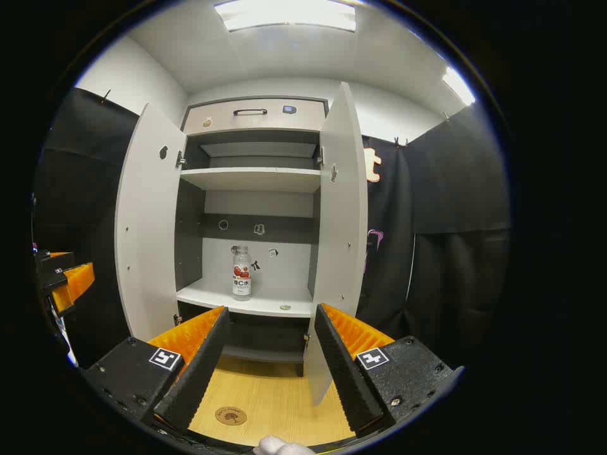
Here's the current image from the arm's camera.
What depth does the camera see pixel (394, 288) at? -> 118.3 cm.
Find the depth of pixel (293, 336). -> 69.0 cm.
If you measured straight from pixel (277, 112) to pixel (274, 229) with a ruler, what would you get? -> 49.5 cm.
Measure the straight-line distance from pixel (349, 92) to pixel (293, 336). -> 88.9 cm.
